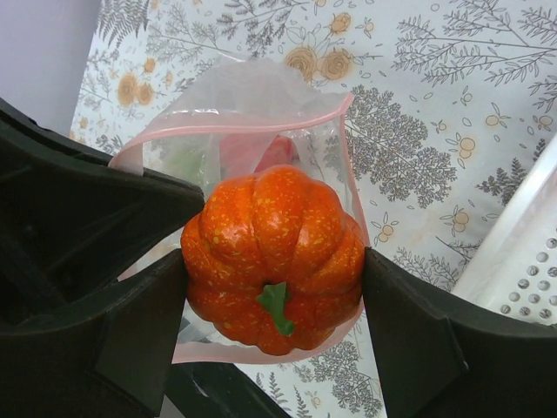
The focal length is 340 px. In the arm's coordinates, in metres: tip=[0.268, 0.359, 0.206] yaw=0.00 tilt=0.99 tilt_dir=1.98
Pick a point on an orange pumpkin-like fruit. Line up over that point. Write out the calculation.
Orange pumpkin-like fruit: at (273, 247)
Going straight down, the gripper lands at: (275, 256)
Gap right in the picture ≈ 0.016 m
Gap up in the picture ≈ 0.007 m
Picture right, in the arm's axes = (cos(yaw), sin(yaw)) = (cos(0.00), sin(0.00)) = (1.000, 0.000)
Picture up, in the arm's axes = (-sin(yaw), cos(yaw)) = (0.000, 1.000)
Move = gap right × picture right + gap up × picture up = 0.016 × (1.000, 0.000) + 0.007 × (0.000, 1.000) = (0.016, 0.007) m
New position = tip + move = (0.268, 0.359) + (0.016, 0.007) = (0.284, 0.366) m
Length of the move = √(0.016² + 0.007²) = 0.017 m
Lined up to begin with (within 0.02 m)? 0.017 < 0.02, so yes
